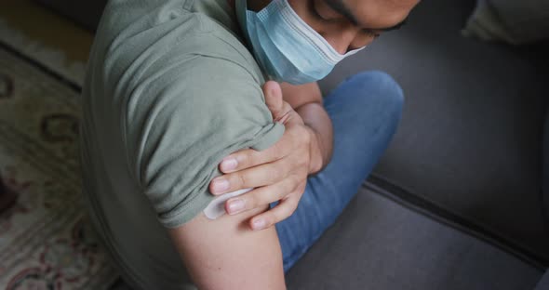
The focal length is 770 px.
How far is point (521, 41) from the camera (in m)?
1.429
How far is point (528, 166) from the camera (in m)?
1.230
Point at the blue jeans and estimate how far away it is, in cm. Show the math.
Position in the image: (349, 159)
Endpoints: (284, 270), (386, 75)
Apparent size = sqrt((386 - 284)**2 + (270 - 75)**2) = 220 px
Physical size ~ 33.0 cm
Distance from the camera = focal length * physical size / apparent size = 770 * 33.0 / 220 = 115.5 cm
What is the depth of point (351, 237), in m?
1.106
